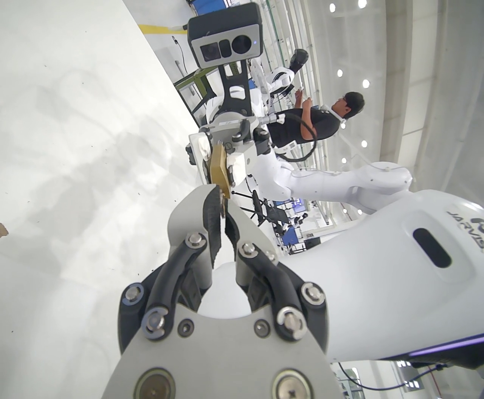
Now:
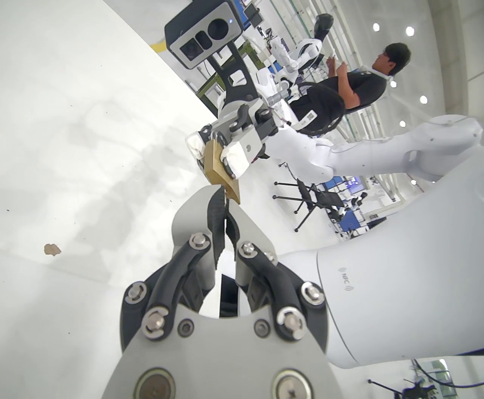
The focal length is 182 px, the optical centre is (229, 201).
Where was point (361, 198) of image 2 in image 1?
[302, 218]
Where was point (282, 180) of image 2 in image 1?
[239, 190]
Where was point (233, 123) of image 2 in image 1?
[236, 134]
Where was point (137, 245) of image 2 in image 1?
[98, 238]
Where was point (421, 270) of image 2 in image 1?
[354, 285]
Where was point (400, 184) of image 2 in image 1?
[334, 211]
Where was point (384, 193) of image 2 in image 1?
[320, 216]
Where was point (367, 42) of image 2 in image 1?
[330, 84]
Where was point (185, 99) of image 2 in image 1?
[166, 91]
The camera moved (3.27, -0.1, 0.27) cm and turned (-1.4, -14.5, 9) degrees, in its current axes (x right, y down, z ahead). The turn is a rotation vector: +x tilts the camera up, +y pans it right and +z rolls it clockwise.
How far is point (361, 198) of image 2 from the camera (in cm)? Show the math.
Same point in image 1: (302, 218)
Lens distortion: small
Without the rotation = (302, 218) rotated by (1.4, 14.5, -9) degrees = (364, 198)
Disparity in x = 364 - 361 = 3 px, too small to triangulate
Depth ≈ 444.4 cm
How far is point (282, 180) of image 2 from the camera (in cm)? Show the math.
Same point in image 1: (239, 190)
Lens distortion: small
Without the rotation = (239, 190) rotated by (1.4, 14.5, -9) degrees = (284, 180)
Disparity in x = 284 - 282 = 2 px, too small to triangulate
Depth ≈ 342.9 cm
